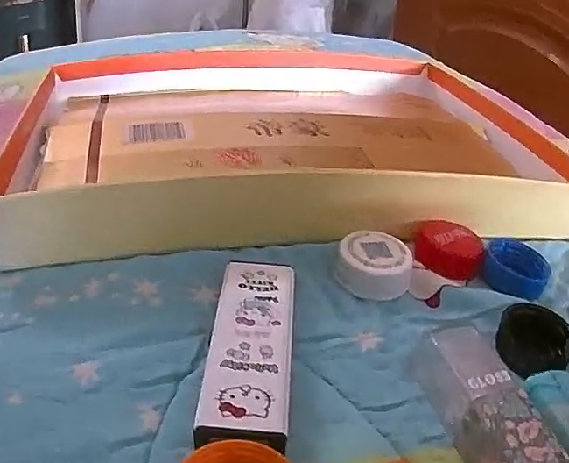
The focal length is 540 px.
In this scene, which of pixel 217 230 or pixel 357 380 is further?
pixel 217 230

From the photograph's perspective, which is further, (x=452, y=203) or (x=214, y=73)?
(x=214, y=73)

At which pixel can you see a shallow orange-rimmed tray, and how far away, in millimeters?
(289, 207), 215 millimeters

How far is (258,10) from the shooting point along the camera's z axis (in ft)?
5.429

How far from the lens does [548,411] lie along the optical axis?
143 millimetres

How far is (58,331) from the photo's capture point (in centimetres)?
16.7

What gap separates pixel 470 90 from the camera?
0.379 meters

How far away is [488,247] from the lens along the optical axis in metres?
0.216

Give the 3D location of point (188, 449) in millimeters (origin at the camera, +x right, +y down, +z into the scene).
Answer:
(-26, 57, 133)

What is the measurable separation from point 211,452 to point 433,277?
0.128 meters

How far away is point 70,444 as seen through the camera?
0.129 metres

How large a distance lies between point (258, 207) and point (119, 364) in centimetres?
8.4

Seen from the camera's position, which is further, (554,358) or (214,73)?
(214,73)

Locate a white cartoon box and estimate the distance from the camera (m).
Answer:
[249, 365], 0.149 m

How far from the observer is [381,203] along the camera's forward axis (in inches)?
8.81

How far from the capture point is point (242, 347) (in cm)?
15.5

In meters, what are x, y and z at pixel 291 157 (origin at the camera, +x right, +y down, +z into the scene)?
(0.004, -0.041, 0.292)

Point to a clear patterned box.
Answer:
(508, 452)

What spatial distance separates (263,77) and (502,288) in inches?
10.49

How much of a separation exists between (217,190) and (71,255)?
0.205ft
